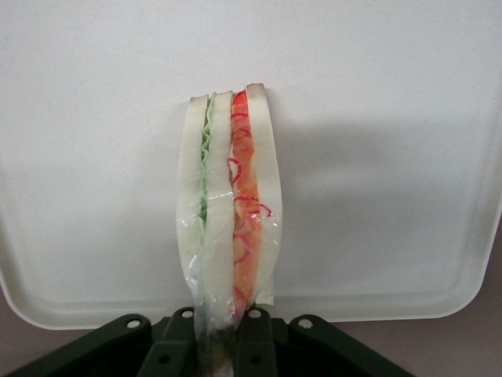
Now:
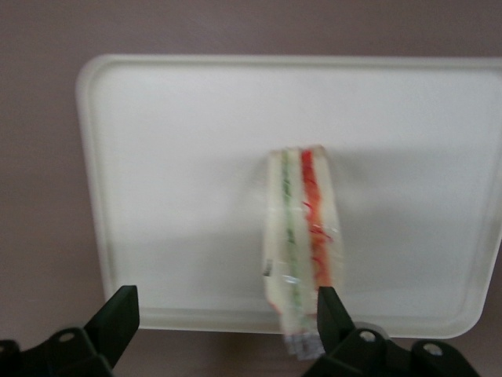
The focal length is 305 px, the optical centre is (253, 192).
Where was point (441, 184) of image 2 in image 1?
[431, 118]
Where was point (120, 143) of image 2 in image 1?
out of view
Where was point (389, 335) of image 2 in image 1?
[369, 318]
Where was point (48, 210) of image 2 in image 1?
out of view
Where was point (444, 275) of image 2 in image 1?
[435, 240]
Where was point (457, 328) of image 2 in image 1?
[452, 304]
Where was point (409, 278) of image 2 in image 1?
[392, 246]
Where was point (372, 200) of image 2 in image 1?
[340, 146]
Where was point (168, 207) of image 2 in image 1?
[67, 170]
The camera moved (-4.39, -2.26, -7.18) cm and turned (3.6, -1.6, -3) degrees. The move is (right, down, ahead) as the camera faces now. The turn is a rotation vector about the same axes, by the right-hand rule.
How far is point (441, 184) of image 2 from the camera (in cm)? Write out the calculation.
In image 1: (431, 118)
Lens distortion: small
Without the rotation = (431, 118) rotated by (-3.6, 1.6, 3) degrees = (443, 147)
Disparity in y = 147 - 184 = -37 px
Pixels from centre = 147 - 192 = -45 px
Depth = (focal length × move down - pixels from centre × move ahead) / disparity = (305 × (-2.26) - (-45) × (-7.18)) / (-37) = (-689.3 - 323.1) / (-37) = -1012.4 / (-37) = 27.4 cm
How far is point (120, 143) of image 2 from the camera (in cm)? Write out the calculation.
In image 1: out of view, so can't triangulate
Depth by eye ≈ 27.5 cm
